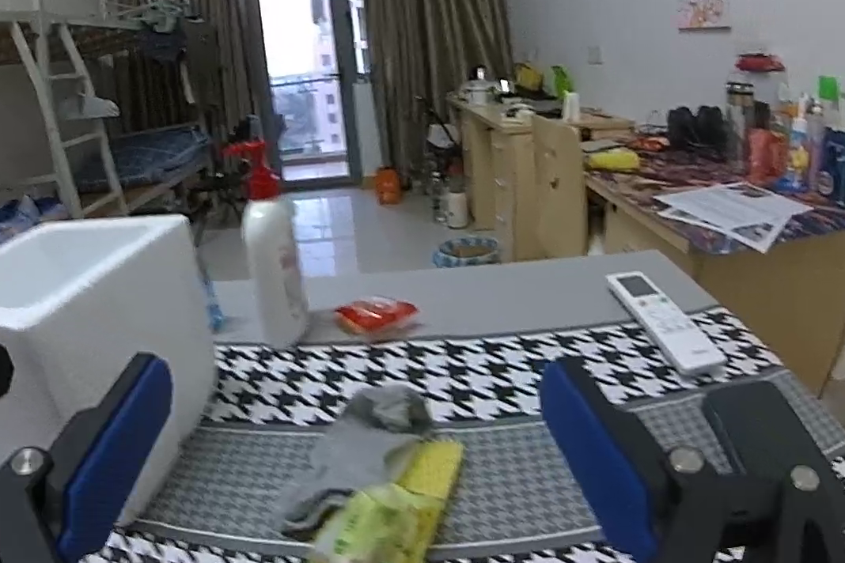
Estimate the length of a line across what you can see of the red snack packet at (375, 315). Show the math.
Real size ~ 8.3 cm
Opposite edges: (335, 320), (417, 311)
Apparent size = sqrt((417 - 335)**2 + (320 - 311)**2) = 82 px
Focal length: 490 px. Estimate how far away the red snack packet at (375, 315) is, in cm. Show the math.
Depth = focal length * real size / apparent size = 490 * 8.3 / 82 = 49.6 cm
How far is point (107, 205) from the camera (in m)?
2.08
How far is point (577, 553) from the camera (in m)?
0.21
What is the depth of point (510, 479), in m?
0.28
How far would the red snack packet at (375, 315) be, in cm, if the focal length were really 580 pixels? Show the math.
Depth = focal length * real size / apparent size = 580 * 8.3 / 82 = 58.7 cm
